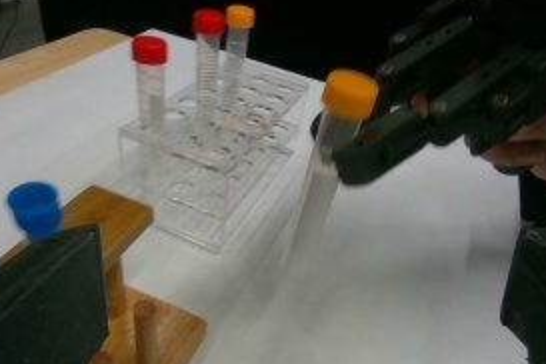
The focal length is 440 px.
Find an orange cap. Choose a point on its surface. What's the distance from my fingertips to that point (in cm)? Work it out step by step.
Where the fingertips would meet: at (301, 257), depth: about 11.4 cm
Orange cap: at (351, 91), depth: about 16.7 cm
Forward = object depth - fingertip depth = 16.7 - 11.4 = 5.3 cm
Right of the fingertips: about 2.4 cm
Down from the fingertips: about -6.0 cm
Total distance = sqrt(forward^2 + right^2 + down^2) = sqrt(5.3^2 + 2.4^2 + (-6.0)^2) = 8.4 cm
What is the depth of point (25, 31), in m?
2.048
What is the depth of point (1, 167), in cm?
34.3
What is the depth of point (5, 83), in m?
0.481
